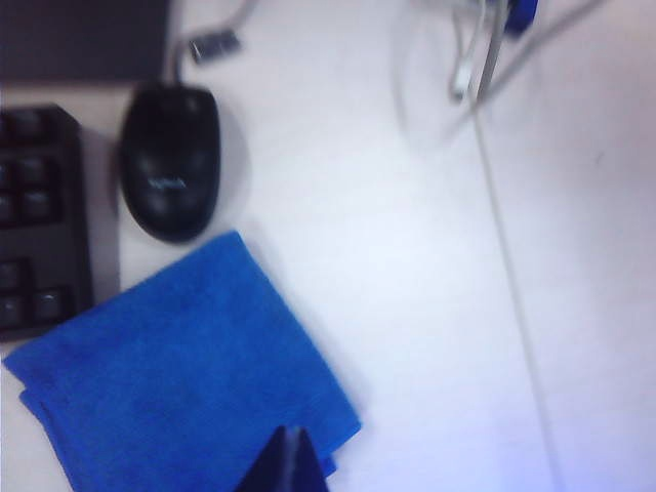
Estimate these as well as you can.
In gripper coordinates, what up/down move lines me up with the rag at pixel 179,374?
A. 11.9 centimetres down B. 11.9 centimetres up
A
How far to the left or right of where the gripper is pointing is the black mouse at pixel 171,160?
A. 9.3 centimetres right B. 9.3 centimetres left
B
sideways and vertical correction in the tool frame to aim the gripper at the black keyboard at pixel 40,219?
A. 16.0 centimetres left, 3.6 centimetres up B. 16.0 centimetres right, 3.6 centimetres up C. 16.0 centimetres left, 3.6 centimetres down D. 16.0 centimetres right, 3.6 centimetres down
C
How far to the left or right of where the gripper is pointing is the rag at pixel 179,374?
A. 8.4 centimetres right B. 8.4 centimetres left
B
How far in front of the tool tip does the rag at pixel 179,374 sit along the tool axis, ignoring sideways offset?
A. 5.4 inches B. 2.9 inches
A
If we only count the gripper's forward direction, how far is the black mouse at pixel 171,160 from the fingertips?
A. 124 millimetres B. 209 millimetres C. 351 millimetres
B
